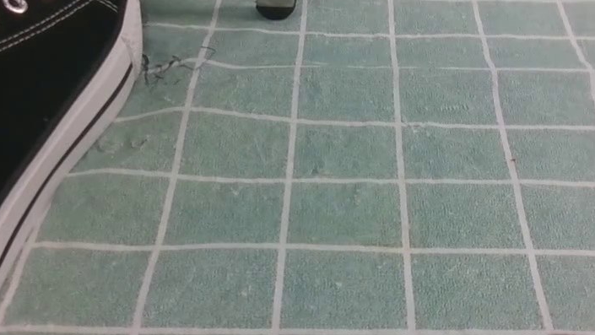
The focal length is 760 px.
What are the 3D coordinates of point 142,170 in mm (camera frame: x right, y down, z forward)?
(-69, 1, 350)

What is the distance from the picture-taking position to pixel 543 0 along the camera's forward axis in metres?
0.458

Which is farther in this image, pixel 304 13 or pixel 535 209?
pixel 304 13

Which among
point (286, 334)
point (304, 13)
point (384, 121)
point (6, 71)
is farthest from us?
point (304, 13)

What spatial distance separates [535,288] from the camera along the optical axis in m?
0.291

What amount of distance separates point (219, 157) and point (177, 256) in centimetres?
6.2

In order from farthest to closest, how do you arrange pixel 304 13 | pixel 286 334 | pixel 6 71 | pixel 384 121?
pixel 304 13 → pixel 384 121 → pixel 6 71 → pixel 286 334

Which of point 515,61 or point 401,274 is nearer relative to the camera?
point 401,274

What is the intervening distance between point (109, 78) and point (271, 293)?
5.64 inches

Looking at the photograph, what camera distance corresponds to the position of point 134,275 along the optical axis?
0.993ft

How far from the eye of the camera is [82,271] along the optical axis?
305mm

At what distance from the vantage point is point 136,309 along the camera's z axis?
29.0cm

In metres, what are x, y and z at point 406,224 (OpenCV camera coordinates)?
(0.046, 0.024, 0.320)

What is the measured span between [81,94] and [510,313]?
209 mm

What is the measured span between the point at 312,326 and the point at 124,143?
0.139 meters

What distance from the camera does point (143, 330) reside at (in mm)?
282

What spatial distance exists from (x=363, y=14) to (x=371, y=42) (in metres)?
0.030

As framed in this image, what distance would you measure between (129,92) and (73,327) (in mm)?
147

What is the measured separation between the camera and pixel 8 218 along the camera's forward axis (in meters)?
0.296

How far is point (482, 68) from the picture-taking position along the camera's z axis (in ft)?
1.331

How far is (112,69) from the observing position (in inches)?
14.75

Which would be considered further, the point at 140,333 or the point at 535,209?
the point at 535,209

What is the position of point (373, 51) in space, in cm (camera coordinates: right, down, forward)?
(4.2, -6.3, 42.0)
